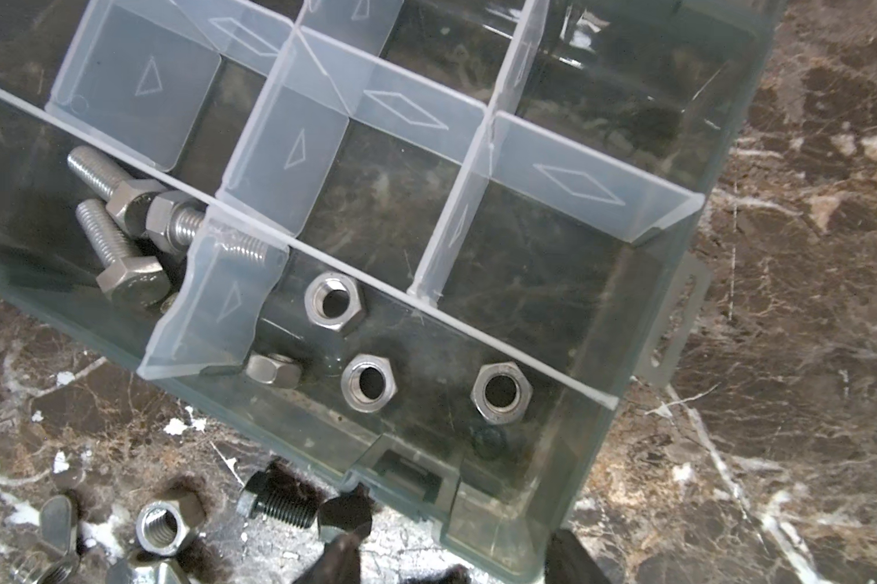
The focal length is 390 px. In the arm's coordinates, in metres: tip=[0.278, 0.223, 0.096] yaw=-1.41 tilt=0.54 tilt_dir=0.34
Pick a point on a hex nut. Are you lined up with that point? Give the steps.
Hex nut: at (503, 410)
Where the gripper would land: (470, 461)
Error right in the image: about 0.015 m
Error up in the image: about 0.023 m
Image right, in the arm's axes = (cos(yaw), sin(yaw)) = (cos(-1.41), sin(-1.41)) = (0.160, -0.987)
Image up, in the arm's axes = (-sin(yaw), cos(yaw)) = (0.987, 0.160)
Move = error right * image right + error up * image up = 0.015 * (0.160, -0.987) + 0.023 * (0.987, 0.160) = (0.025, -0.011) m
New position = tip + move = (0.278, 0.223) + (0.025, -0.011) = (0.303, 0.212) m
Length of the move = sqrt(0.025^2 + (-0.011)^2) = 0.027 m
Lined up (within 0.02 m)? 0.027 >= 0.02, so no
